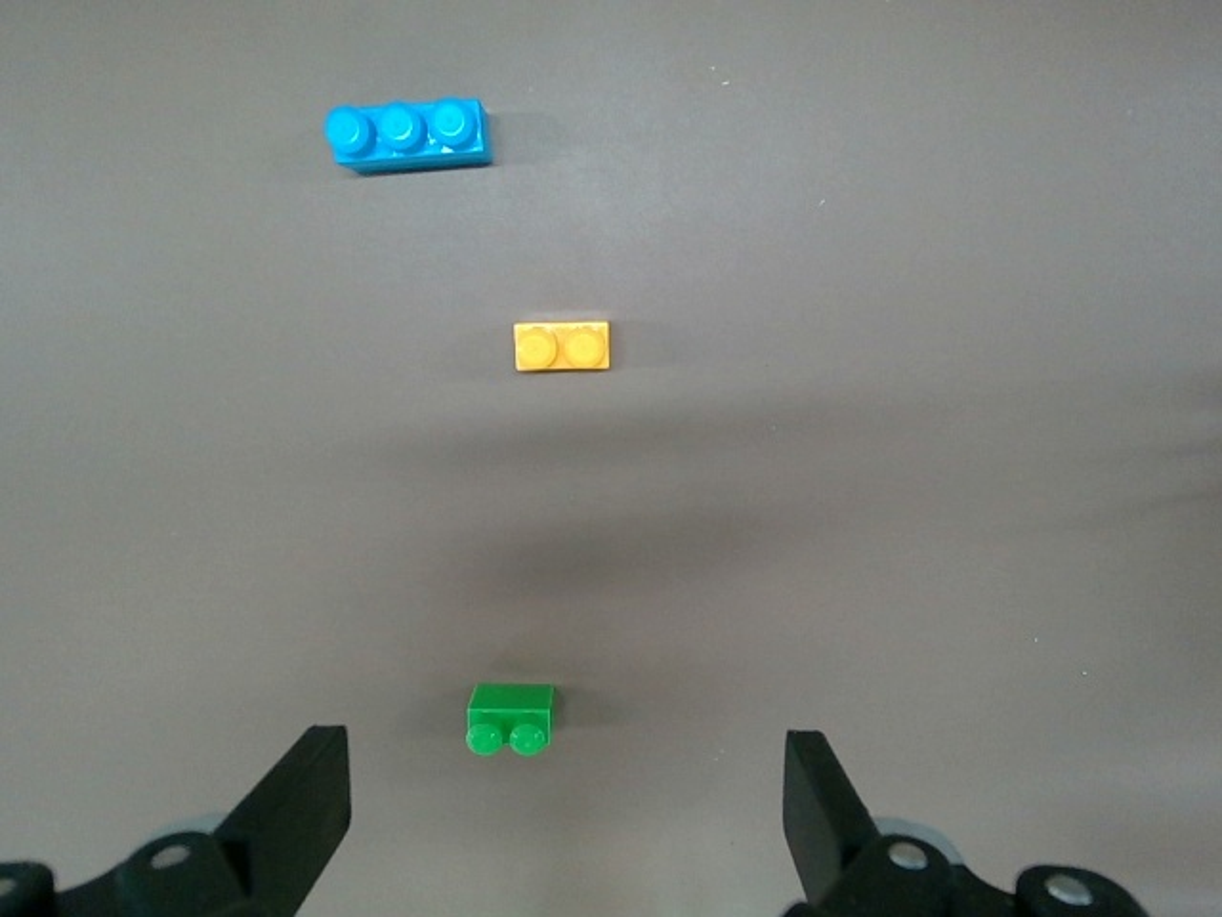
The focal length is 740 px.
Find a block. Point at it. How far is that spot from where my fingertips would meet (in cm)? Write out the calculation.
Where the fingertips would meet: at (570, 746), depth: about 16.4 cm
Block: at (396, 134), depth: about 44.7 cm
Ahead = object depth - fingertip depth = 44.7 - 16.4 = 28.3 cm
Right of the fingertips: about -12.4 cm
Down from the fingertips: about -26.4 cm
Distance = sqrt(ahead^2 + right^2 + down^2) = sqrt(28.3^2 + (-12.4)^2 + (-26.4)^2) = 40.6 cm
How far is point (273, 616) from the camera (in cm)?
57.2
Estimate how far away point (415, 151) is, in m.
0.460
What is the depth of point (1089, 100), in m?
0.493
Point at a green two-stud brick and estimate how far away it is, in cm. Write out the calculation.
Location: (506, 715)
Edges: (468, 720), (550, 720)
Apparent span = 550 - 468 = 82 px
Actual span: about 6.1 cm
Distance = focal length * actual span / apparent span = 740 * 6.1 / 82 = 55.0 cm
